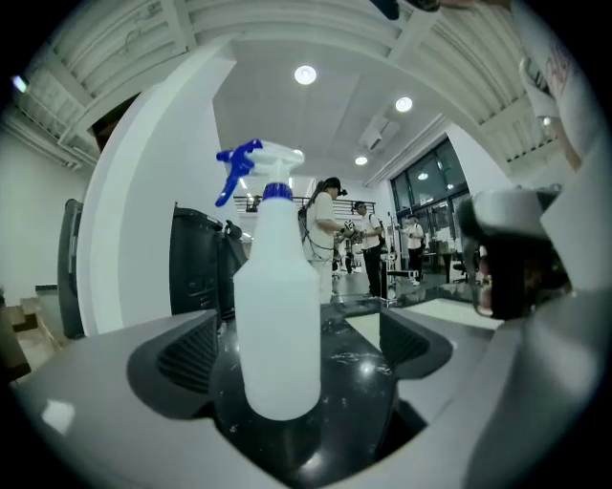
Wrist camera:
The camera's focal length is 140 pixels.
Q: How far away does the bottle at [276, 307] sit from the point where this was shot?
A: 0.10 meters
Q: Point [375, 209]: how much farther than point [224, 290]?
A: 5.19 meters
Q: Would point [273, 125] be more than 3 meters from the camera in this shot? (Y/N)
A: Y
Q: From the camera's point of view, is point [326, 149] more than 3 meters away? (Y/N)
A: Y
